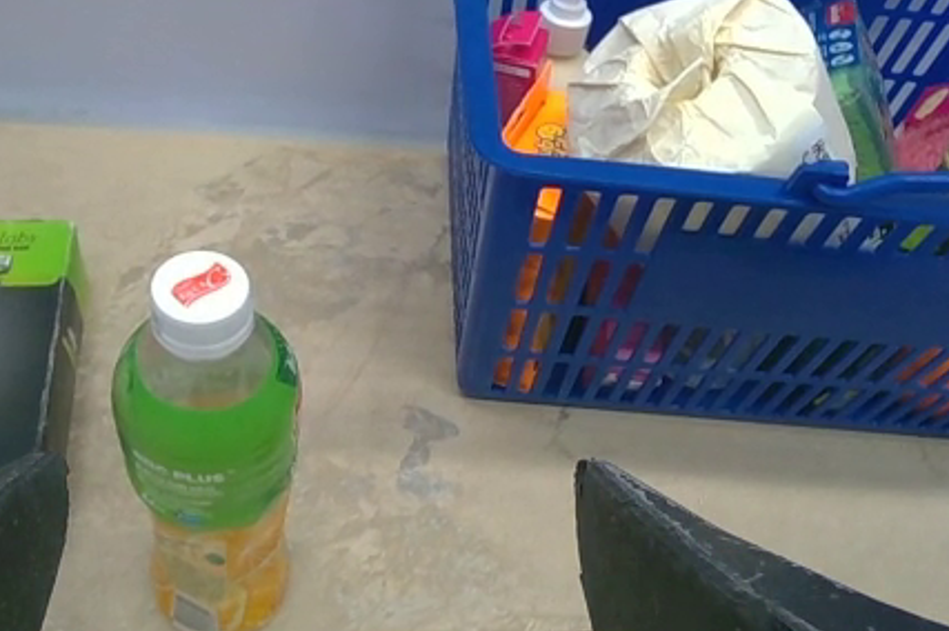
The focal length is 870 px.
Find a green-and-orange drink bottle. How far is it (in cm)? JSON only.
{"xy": [205, 394], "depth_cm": 26.4}
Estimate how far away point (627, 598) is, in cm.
11.8
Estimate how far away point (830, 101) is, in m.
0.365
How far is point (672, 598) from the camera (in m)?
0.102
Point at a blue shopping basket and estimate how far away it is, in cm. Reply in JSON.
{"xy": [892, 303], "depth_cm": 40.9}
